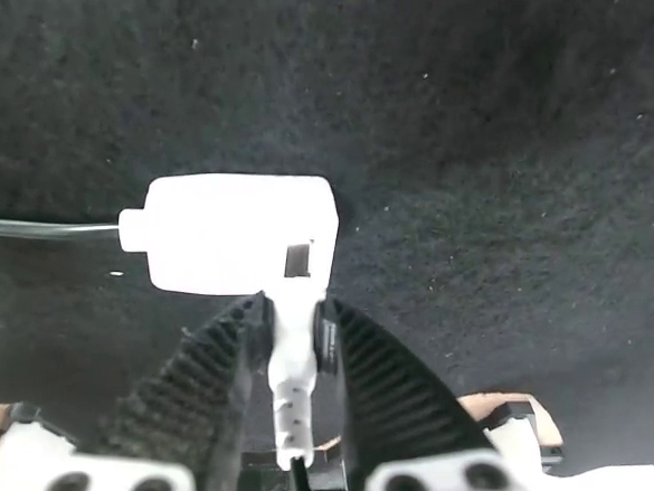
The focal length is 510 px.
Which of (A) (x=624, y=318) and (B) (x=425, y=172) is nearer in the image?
(B) (x=425, y=172)

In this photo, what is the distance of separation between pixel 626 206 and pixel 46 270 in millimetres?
179

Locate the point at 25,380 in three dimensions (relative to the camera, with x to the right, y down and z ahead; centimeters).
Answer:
(-11.6, 5.2, 19.6)

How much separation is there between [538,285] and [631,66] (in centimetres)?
8.3

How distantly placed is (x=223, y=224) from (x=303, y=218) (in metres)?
0.021

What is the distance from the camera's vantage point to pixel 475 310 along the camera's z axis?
0.624ft

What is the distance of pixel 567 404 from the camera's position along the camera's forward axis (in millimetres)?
254

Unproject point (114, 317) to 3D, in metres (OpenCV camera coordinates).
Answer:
(-0.073, 0.024, 0.173)

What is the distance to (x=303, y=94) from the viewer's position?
12.1 centimetres

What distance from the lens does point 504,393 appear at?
0.786 ft

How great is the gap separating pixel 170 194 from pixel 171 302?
0.053m

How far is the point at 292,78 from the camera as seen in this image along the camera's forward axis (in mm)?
118

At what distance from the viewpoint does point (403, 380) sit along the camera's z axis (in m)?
0.100

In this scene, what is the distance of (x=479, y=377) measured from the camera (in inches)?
8.93

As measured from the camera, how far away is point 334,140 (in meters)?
0.131

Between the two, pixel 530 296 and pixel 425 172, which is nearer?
pixel 425 172

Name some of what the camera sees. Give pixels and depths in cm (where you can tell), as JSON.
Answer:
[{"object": "white socket block", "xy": [233, 230], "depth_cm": 13.0}, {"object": "white plug", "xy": [292, 370], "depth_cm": 12.9}, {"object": "black worktop", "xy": [506, 113], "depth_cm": 13.0}, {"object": "thin cable", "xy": [37, 230]}]

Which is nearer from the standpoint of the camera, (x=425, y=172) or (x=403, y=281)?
(x=425, y=172)
